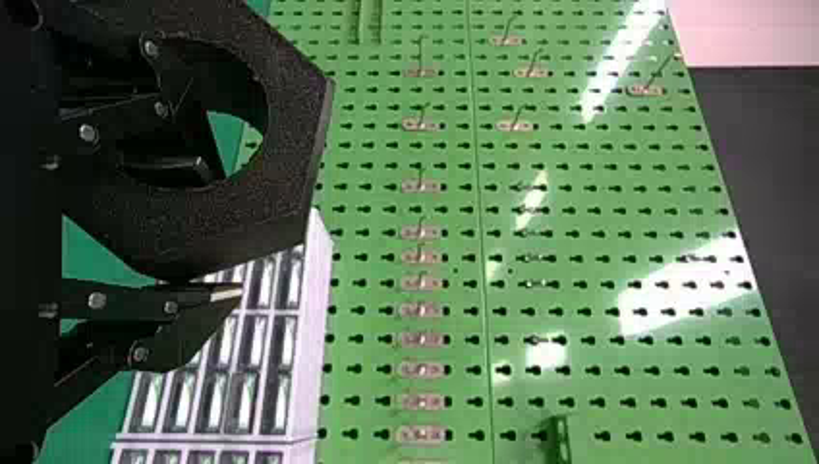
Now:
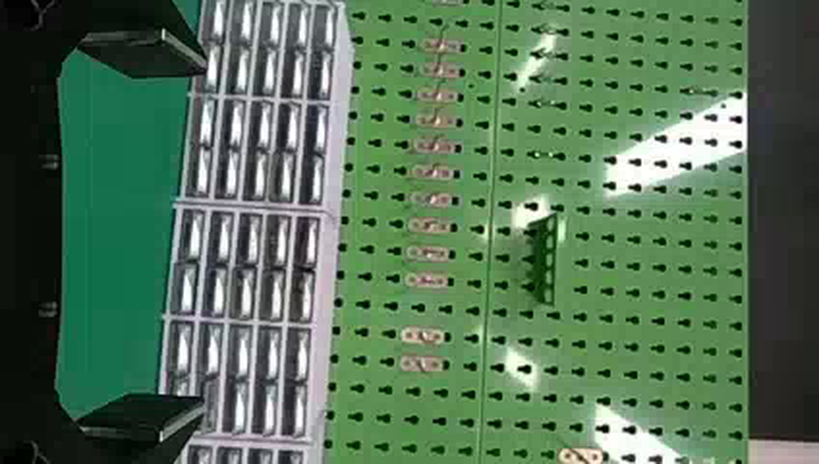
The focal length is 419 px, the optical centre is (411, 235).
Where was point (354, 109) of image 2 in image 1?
[333, 303]
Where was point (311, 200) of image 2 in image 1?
[274, 429]
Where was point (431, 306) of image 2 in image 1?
out of view
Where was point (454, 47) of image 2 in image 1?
[435, 232]
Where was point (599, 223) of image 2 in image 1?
[619, 418]
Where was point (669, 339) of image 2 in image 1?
out of view
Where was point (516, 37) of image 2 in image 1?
[497, 219]
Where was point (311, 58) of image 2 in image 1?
[281, 267]
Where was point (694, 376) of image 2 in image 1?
out of view
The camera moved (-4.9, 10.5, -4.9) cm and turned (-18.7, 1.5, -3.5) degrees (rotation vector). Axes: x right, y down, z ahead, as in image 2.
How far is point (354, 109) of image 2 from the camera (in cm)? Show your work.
Same point in image 1: (333, 303)
Lens distortion: small
Without the rotation = (333, 303) rotated by (18.7, -1.5, 3.5) degrees = (321, 160)
Shift in y = 160 - 109 = 51 px
Pixels from centre = 160 - 235 = -75 px
Depth = (focal length × move down - pixels from centre × move ahead) / shift = (419 × 10.5 - (-75) × (-4.9)) / 51 = (4399.5 - 367.5) / 51 = 4032 / 51 = 79.1 cm
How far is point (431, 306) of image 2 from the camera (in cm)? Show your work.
Same point in image 1: out of view, so can't triangulate
Depth ≈ 75.4 cm
